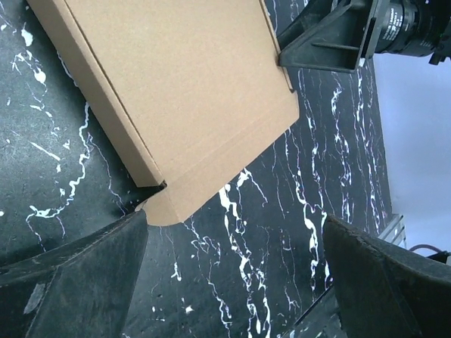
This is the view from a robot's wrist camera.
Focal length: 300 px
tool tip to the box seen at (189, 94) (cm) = 11
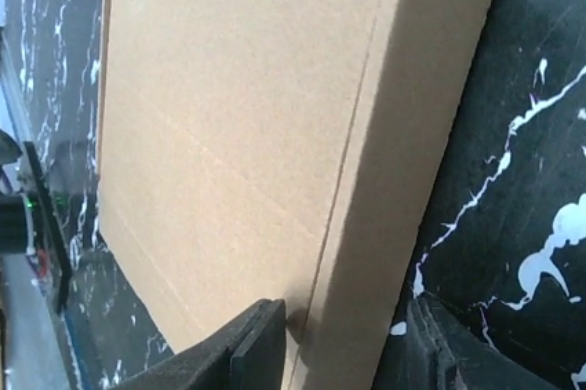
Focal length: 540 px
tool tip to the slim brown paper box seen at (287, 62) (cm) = 7
